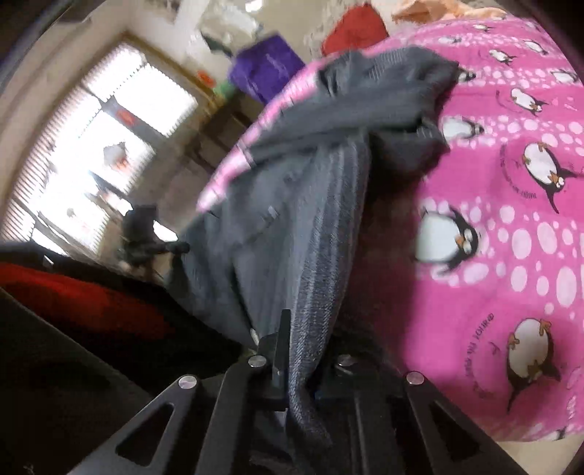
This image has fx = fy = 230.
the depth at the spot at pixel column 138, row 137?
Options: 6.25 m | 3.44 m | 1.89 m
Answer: 1.89 m
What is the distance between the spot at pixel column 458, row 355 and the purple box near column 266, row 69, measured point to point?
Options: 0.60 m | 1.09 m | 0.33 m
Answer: 1.09 m
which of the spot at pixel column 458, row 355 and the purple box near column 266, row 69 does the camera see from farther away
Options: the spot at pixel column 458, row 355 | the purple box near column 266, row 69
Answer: the purple box near column 266, row 69
